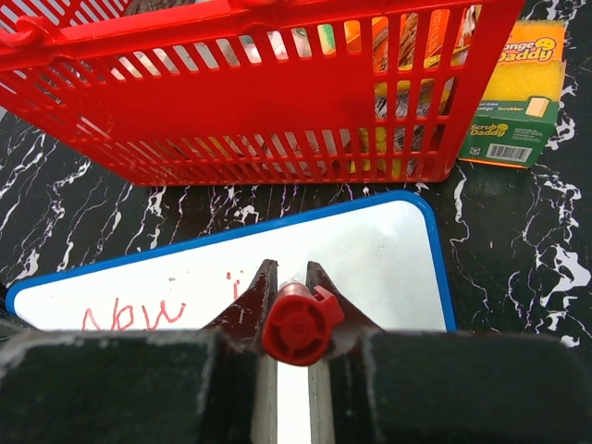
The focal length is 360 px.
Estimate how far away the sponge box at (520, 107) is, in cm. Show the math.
True span ≈ 13.9 cm
Edge pixels: (497, 164), (556, 22)
Apparent span = √((556 - 497)² + (164 - 22)²) = 154 px
Distance from the camera = focal length × true span / apparent span = 360 × 13.9 / 154 = 32.5 cm
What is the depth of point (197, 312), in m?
0.24
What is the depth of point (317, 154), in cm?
34.2
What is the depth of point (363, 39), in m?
0.21
